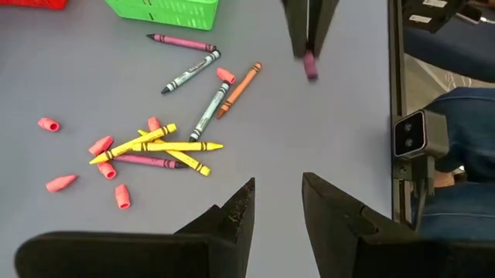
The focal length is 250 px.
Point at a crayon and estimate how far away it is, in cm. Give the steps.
Position in the image: (213, 56)
Edges: (161, 93), (219, 52)
Size in pixels = sqrt((219 - 161)^2 + (93 - 52)^2) = 71 px
Physical size ≈ 8.9 cm
Depth = focal length * physical size / size in pixels = 250 * 8.9 / 71 = 31.3 cm
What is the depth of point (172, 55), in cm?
31.7
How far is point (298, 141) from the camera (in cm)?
28.9
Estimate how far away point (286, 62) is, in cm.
32.5
